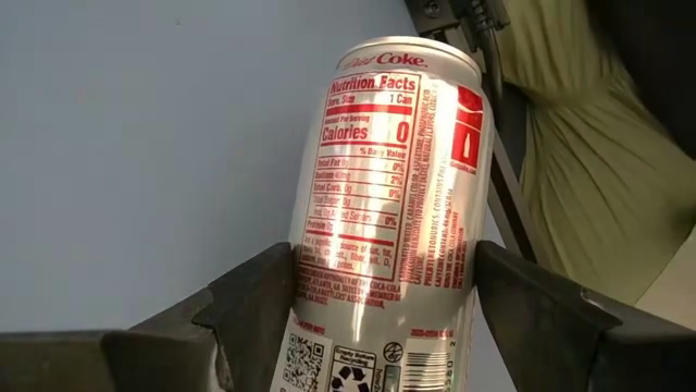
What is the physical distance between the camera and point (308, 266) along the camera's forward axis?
95 millimetres

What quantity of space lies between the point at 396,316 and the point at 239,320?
3.9 centimetres

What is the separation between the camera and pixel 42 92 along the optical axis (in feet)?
0.37

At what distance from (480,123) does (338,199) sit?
4.6cm

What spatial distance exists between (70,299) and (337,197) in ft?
0.33

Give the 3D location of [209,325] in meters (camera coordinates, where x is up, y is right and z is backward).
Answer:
(-0.021, -0.024, -0.059)

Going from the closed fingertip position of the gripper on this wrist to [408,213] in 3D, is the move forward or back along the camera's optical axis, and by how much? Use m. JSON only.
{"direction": "back", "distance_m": 0.019}

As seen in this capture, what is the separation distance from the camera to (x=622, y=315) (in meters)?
0.06

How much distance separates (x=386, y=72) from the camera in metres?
0.10

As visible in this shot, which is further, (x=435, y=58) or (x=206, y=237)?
(x=206, y=237)

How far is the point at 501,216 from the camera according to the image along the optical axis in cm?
14.9

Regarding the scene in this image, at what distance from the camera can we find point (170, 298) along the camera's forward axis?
0.407 ft

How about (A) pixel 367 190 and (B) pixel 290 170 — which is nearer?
(A) pixel 367 190

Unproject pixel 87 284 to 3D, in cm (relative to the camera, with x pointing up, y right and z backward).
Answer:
(-2.9, -9.0, -11.9)

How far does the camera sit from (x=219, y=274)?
127 mm

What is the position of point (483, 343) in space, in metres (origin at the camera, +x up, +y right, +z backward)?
(-0.061, 0.056, -0.148)

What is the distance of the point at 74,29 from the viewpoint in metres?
0.11

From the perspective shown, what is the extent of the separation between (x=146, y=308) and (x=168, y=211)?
0.04 metres

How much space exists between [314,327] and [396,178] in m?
0.04

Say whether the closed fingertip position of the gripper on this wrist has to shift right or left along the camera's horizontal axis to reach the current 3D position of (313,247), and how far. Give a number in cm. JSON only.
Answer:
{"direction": "left", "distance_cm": 2.0}

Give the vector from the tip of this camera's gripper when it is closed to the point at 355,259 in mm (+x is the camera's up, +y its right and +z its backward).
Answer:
(4, -9, 20)

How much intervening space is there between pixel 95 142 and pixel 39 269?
0.05m

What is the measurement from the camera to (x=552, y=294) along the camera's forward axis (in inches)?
2.79

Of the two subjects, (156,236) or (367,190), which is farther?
(156,236)

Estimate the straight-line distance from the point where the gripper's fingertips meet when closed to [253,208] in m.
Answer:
0.05
